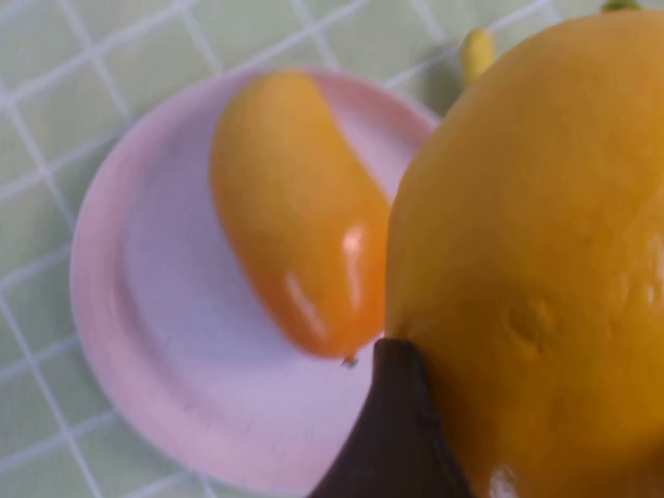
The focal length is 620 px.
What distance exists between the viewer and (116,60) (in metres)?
0.297

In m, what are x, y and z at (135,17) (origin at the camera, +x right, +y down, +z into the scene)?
(-0.091, -0.113, 0.297)

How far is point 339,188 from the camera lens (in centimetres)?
22.3

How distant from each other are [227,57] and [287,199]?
0.100 meters

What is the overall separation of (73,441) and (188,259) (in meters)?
0.099

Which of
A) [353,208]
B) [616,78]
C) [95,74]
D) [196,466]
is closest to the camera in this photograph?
[616,78]

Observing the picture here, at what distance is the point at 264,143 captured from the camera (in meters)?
0.233

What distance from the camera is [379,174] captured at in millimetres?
278

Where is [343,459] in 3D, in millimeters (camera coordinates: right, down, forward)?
(2, 23, 71)

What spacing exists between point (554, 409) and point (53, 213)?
26.7 centimetres

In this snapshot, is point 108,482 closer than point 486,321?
No

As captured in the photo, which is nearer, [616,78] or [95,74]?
[616,78]

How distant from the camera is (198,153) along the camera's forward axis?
28.6 cm

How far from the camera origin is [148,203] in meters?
0.287

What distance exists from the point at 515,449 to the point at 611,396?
16mm

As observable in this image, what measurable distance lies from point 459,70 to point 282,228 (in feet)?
0.384

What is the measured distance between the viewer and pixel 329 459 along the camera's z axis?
0.902 feet

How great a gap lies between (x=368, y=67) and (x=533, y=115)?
7.94 inches

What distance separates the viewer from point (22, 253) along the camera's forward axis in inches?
11.68

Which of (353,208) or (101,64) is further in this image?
(101,64)

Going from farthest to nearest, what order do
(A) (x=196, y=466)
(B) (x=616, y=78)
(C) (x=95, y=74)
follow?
(C) (x=95, y=74), (A) (x=196, y=466), (B) (x=616, y=78)

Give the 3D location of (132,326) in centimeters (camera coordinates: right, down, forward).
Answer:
(-8.7, 3.1, 28.0)

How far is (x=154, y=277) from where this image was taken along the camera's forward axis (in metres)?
0.287
